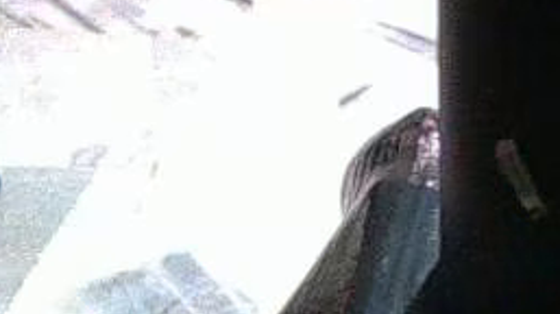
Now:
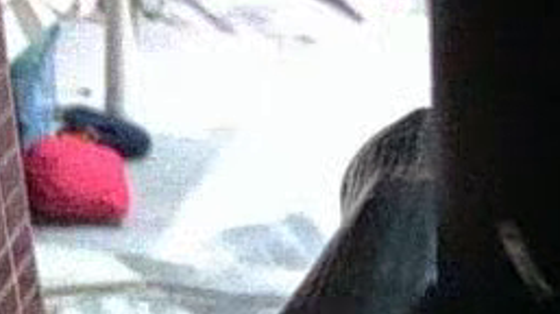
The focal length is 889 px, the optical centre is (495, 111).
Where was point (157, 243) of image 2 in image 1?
[9, 309]
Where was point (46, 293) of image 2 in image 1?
out of view
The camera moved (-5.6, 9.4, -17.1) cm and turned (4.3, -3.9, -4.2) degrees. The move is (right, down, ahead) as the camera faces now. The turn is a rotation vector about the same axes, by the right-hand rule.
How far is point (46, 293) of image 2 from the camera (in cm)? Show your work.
Same point in image 1: out of view, so can't triangulate
Estimated depth ≈ 116.2 cm
